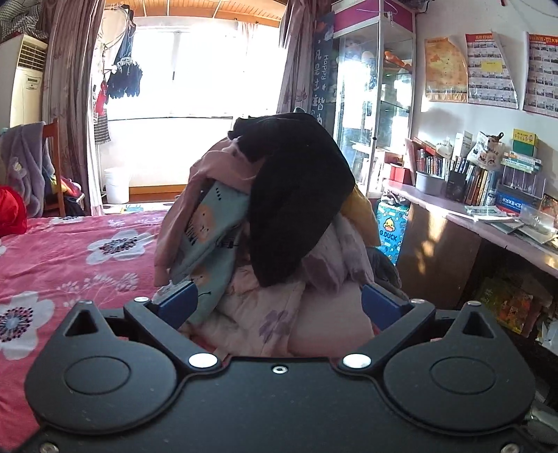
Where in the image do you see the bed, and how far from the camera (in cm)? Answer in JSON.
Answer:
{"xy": [69, 251], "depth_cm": 58.6}

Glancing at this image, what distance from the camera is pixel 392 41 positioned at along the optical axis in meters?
1.342

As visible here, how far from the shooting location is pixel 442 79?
48.30 inches

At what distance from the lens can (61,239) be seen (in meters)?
0.641

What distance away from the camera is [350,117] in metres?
1.709

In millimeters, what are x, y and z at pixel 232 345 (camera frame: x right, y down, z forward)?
(-75, 186, 369)

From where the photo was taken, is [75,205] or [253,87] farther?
[253,87]

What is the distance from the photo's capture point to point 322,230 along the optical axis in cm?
36.2

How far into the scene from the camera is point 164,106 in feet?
9.304

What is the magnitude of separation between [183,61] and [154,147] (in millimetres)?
1213

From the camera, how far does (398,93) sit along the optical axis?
1459mm

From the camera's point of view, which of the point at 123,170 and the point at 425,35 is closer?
the point at 425,35

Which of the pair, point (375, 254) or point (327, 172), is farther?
point (375, 254)

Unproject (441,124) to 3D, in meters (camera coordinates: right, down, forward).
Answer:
(1.004, -0.632, 1.313)

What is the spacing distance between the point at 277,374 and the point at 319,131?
17.42 inches

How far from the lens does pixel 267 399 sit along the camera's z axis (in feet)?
0.157

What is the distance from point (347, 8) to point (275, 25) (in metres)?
1.763

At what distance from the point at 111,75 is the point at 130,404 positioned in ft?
8.679
